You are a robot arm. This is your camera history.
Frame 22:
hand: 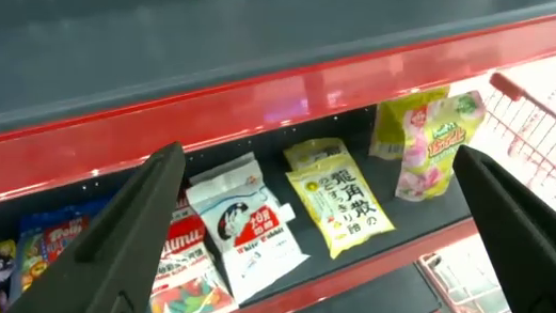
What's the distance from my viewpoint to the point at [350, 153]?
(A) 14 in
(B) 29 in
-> (B) 29 in
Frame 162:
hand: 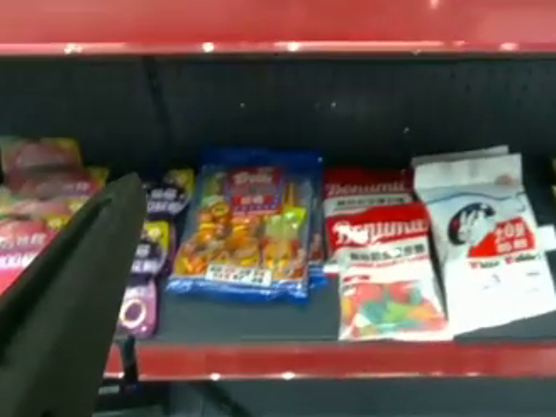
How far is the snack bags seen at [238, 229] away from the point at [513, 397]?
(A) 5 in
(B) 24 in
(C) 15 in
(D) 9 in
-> (B) 24 in
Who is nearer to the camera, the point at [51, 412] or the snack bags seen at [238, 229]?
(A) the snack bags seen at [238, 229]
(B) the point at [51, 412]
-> (B) the point at [51, 412]
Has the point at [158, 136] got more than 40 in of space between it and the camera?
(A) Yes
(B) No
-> (B) No
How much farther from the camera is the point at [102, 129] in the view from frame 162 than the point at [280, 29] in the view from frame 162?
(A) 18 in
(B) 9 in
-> (A) 18 in
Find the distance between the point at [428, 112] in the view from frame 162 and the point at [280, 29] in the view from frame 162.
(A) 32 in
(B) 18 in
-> (B) 18 in
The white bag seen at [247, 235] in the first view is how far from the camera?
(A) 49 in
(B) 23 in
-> (B) 23 in
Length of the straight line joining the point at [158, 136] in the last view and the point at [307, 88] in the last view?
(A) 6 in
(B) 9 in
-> (B) 9 in
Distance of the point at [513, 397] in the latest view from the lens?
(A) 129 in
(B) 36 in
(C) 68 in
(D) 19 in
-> (B) 36 in
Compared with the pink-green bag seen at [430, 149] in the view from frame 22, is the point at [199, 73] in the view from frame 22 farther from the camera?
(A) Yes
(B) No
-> (B) No
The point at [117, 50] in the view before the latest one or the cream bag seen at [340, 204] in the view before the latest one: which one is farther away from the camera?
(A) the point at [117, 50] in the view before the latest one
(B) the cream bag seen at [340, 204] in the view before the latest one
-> (B) the cream bag seen at [340, 204] in the view before the latest one
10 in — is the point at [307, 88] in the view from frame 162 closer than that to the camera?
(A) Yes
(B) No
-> (B) No
